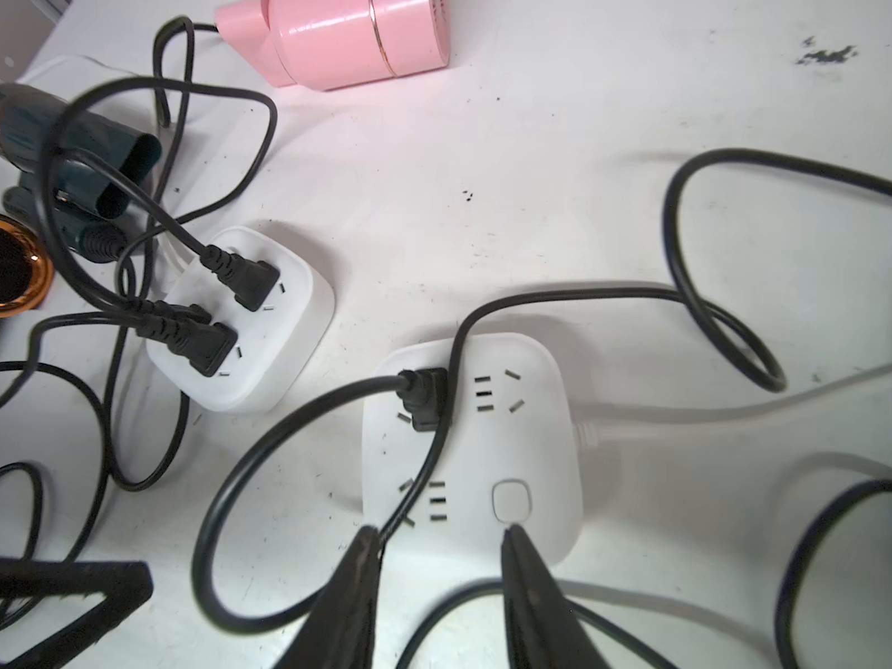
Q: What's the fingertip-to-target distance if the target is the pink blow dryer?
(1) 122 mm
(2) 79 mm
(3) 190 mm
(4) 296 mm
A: 4
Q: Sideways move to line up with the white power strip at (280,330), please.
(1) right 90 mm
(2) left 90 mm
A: 2
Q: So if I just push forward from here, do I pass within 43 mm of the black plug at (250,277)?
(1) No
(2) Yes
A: 1
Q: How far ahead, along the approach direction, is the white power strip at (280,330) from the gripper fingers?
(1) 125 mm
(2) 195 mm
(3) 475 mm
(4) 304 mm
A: 1
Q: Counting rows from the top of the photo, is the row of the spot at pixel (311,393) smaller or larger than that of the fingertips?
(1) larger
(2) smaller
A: 2
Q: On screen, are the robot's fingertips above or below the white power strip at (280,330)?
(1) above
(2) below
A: 2
